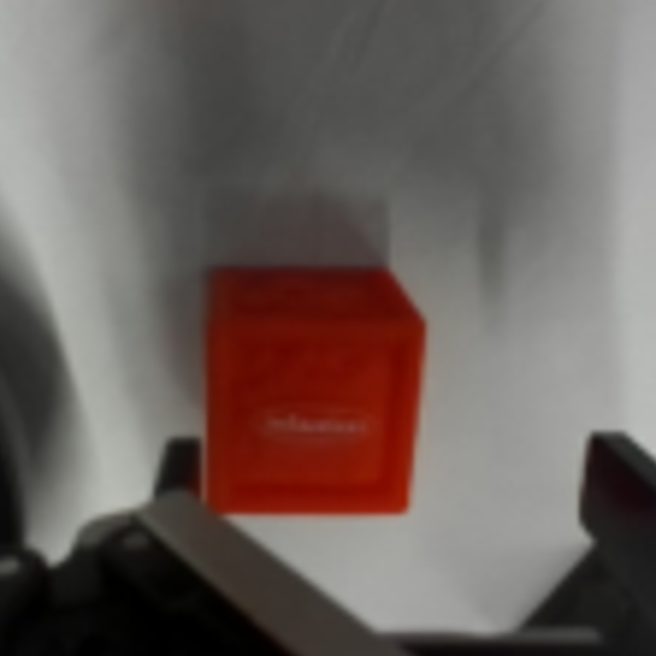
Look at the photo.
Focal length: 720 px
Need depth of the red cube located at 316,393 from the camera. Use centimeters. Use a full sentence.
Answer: The red cube located at 316,393 lies at roughly 18.7 centimeters from the camera.
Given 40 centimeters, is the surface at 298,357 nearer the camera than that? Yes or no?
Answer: Yes.
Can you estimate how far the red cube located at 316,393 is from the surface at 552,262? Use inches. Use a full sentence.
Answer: distance from the surface at 552,262 to the red cube located at 316,393 is roughly 3.8 inches
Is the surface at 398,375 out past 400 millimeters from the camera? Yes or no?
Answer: No.
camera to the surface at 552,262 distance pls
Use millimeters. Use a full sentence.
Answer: The surface at 552,262 sits 236 millimeters from the camera.
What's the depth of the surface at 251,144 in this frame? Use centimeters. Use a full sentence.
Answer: The surface at 251,144 is at a depth of 21.3 centimeters.
